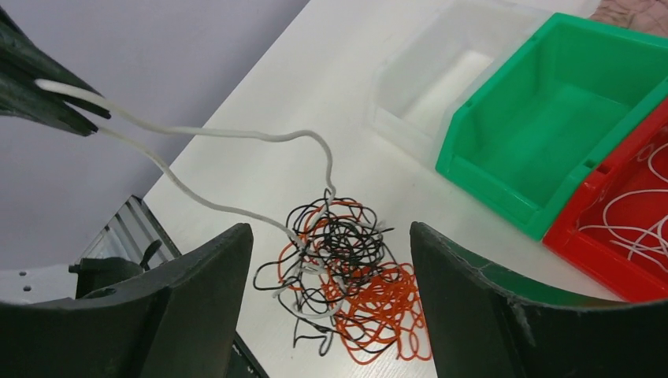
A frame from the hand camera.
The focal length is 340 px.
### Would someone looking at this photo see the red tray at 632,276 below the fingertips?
Yes

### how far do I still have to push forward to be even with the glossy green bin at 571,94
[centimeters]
About 22.6 centimeters

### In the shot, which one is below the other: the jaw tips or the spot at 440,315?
The spot at 440,315

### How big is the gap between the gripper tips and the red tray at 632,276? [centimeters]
About 23.7 centimeters

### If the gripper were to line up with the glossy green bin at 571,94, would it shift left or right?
Right

